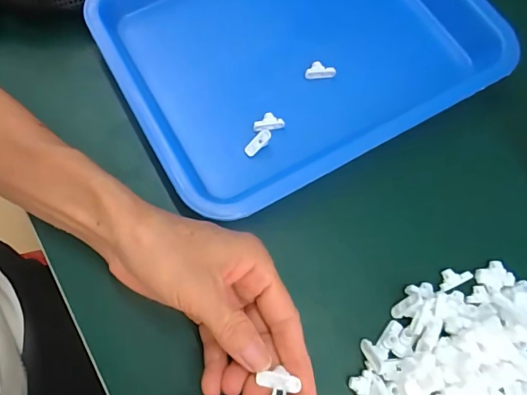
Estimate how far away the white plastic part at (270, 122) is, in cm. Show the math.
Edges: (253, 126), (284, 123)
Real size ≈ 2.4 cm
Size in the image = √((284 - 253)² + (126 - 123)²) = 31 px
Focal length ≈ 410 px
Depth = focal length · real size / size in the image = 410 · 2.4 / 31 = 31.7 cm
